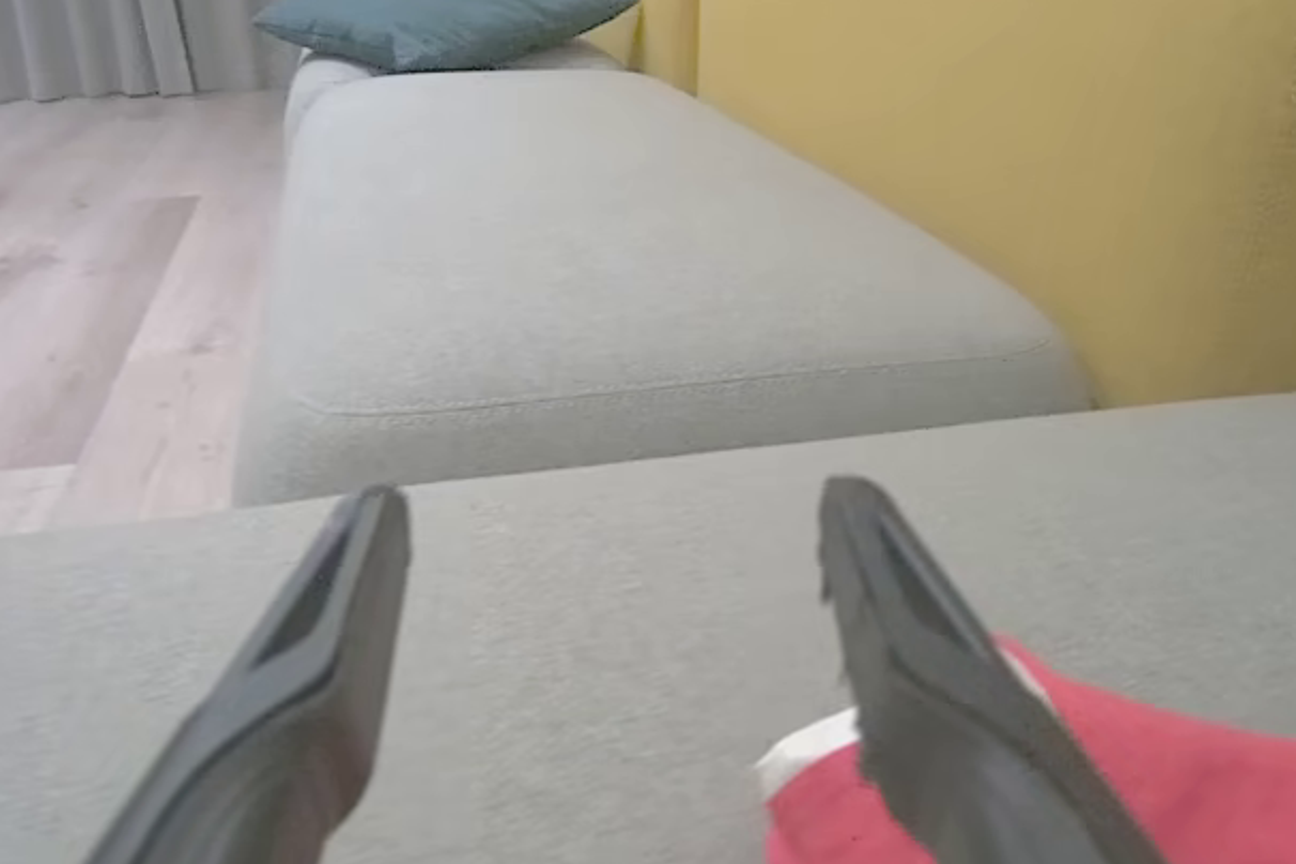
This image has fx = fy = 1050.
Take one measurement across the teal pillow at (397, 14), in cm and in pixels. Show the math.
Actual size ≈ 64.9 cm
Endpoints: (255, 21), (633, 3)
Apparent size = sqrt((633 - 255)^2 + (21 - 3)^2) = 378 px
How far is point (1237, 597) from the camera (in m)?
0.356
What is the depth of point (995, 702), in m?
0.076
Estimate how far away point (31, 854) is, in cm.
27.1
